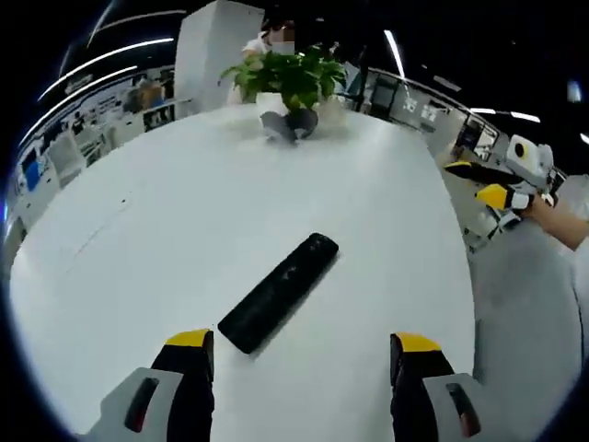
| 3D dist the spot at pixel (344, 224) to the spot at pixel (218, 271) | 17.6 centimetres. |
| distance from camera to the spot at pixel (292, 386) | 12.6 centimetres. |
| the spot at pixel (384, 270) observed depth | 22.1 centimetres. |
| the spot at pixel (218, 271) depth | 19.2 centimetres. |
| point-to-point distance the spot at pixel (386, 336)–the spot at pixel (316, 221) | 17.1 centimetres. |
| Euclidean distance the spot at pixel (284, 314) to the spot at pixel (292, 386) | 6.7 centimetres. |
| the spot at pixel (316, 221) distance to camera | 26.5 centimetres. |
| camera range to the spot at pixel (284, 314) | 16.5 centimetres. |
